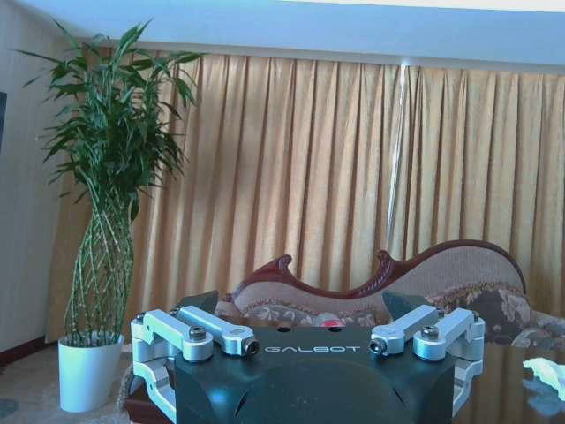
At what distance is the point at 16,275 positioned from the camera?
2.315 metres

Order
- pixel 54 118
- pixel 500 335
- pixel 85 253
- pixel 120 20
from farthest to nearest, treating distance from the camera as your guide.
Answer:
pixel 54 118, pixel 120 20, pixel 85 253, pixel 500 335

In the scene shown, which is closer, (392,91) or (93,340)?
(93,340)

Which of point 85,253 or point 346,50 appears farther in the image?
point 346,50

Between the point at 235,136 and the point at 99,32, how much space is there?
1.160 meters

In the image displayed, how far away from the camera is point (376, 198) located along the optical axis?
2528mm

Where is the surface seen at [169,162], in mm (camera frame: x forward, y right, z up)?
(2277, -755, 353)

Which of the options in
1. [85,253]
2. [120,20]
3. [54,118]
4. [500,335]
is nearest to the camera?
[500,335]

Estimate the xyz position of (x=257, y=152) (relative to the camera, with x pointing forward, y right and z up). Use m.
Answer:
(2.619, -0.201, 0.484)

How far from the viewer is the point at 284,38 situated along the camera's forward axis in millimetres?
2283

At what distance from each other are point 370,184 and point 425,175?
42.2 centimetres

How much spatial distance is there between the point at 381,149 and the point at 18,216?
2.546m

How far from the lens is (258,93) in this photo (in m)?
2.637

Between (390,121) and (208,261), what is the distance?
5.604 ft

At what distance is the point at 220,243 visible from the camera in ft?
8.567

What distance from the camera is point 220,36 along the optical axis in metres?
2.328

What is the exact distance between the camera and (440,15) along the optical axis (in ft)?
6.115

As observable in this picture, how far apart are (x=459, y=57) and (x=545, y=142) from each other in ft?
3.036

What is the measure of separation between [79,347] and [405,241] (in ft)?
7.041

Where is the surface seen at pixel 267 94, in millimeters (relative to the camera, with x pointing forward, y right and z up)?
(2635, -129, 925)

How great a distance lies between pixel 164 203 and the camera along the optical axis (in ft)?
8.617

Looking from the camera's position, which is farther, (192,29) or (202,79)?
(202,79)

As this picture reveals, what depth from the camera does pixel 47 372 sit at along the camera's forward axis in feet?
7.242
